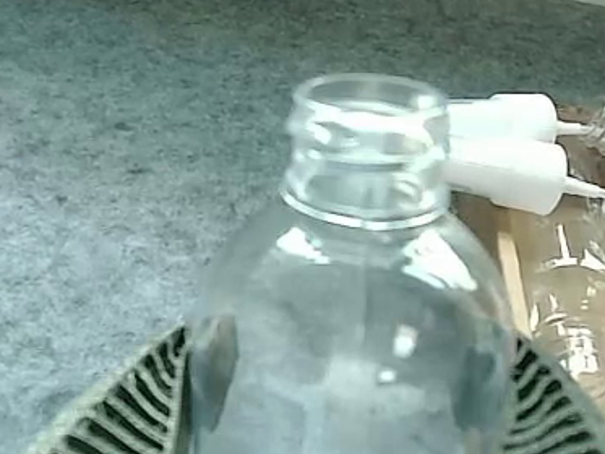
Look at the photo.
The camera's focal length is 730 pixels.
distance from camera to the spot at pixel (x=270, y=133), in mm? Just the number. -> 316
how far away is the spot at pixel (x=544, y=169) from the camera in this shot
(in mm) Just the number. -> 224
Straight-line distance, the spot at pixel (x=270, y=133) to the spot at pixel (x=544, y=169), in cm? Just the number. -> 12.9
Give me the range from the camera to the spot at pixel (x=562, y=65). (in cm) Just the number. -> 38.7
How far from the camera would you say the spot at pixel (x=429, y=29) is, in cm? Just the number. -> 39.4
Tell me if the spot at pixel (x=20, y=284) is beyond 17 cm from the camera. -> yes
